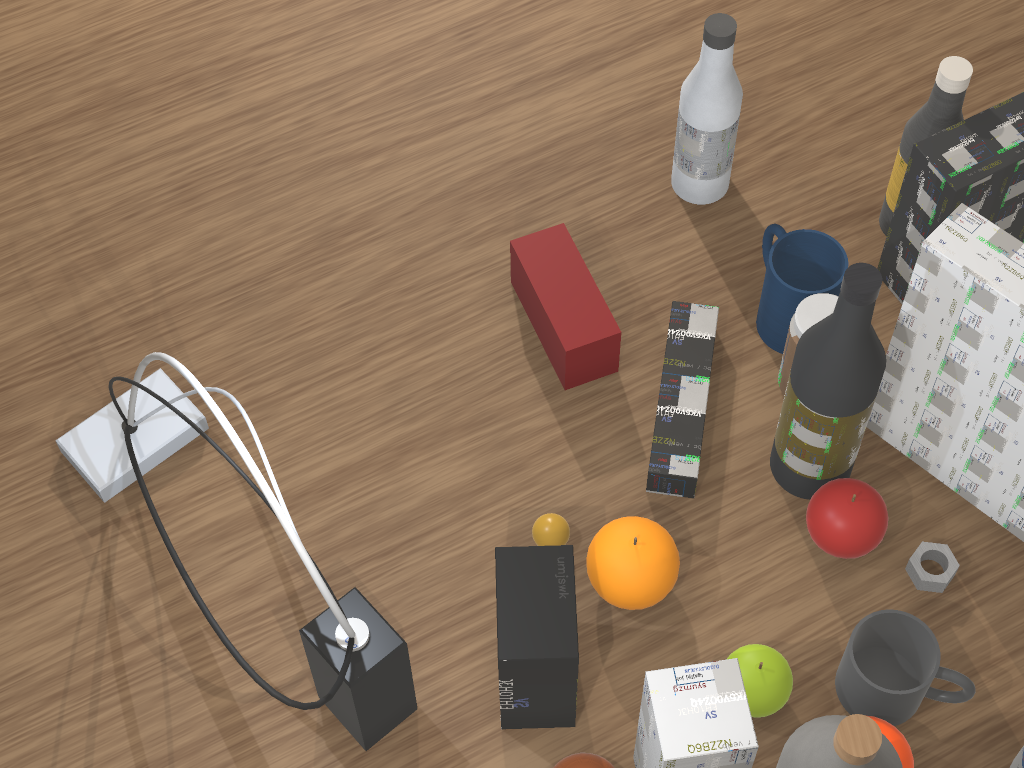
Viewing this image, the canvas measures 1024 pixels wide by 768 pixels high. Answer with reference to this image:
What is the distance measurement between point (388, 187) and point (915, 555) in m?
0.654

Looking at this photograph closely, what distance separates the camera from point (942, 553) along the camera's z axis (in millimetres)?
1527

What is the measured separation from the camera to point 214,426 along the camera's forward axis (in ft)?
5.338

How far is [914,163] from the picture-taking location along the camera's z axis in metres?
1.553

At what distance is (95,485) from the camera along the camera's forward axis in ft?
5.142

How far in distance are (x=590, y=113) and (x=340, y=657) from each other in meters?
0.729

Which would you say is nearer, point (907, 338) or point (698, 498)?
point (907, 338)

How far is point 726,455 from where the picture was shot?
1604 mm

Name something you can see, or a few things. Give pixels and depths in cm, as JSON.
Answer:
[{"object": "mug", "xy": [896, 666], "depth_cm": 148.8}, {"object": "bottle", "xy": [708, 117], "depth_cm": 164.3}]

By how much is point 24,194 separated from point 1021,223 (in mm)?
1005

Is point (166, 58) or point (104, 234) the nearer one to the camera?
point (104, 234)

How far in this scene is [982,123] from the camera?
155.0 centimetres

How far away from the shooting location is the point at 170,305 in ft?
5.580

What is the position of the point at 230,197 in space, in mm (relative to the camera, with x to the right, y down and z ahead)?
(-291, -193, 1771)

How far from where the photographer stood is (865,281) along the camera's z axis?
1340 mm

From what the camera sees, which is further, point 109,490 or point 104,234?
point 104,234

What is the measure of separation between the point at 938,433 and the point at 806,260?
0.721 ft

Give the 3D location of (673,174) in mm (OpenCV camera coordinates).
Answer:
(166, -215, 1755)
